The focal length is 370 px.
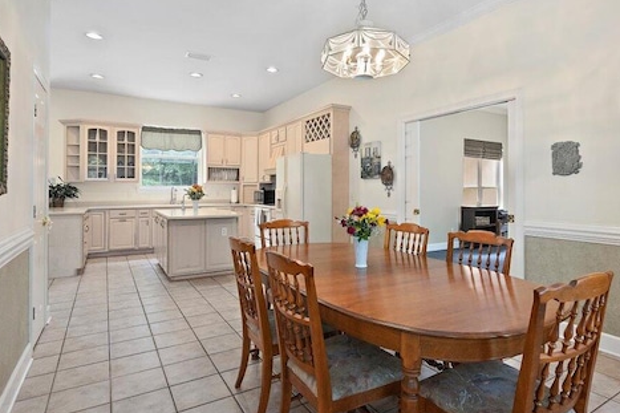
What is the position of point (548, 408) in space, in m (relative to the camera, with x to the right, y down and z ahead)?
(0.79, 0.67, 1.18)

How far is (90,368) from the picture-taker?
8.62 feet

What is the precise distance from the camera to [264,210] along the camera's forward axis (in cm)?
671

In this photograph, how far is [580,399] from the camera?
50.8 inches

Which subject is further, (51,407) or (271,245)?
(271,245)

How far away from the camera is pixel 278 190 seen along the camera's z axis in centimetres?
616

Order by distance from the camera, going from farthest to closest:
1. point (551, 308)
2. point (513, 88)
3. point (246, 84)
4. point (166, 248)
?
point (246, 84) > point (166, 248) > point (513, 88) > point (551, 308)

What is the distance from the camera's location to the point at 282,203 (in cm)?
598

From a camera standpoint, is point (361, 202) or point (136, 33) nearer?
point (136, 33)

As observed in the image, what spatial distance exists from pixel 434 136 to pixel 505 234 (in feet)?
8.63

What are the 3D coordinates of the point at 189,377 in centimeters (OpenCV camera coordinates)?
(-78, 112, 247)

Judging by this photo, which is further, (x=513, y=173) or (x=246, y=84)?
(x=246, y=84)

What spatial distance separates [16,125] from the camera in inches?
91.3

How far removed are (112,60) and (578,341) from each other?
5.98 meters

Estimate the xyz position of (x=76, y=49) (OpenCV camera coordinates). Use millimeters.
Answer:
(-2948, -1985, 4951)

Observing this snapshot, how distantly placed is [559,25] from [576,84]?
1.73 ft

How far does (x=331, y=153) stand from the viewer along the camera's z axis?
5.51 meters

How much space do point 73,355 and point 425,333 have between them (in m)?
2.74

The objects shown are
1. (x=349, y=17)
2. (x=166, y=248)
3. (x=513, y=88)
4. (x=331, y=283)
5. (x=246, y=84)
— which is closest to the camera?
(x=331, y=283)

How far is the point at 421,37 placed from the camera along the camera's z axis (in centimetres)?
422

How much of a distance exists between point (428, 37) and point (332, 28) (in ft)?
3.54

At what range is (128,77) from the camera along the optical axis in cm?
607

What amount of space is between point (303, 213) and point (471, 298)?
3.88m
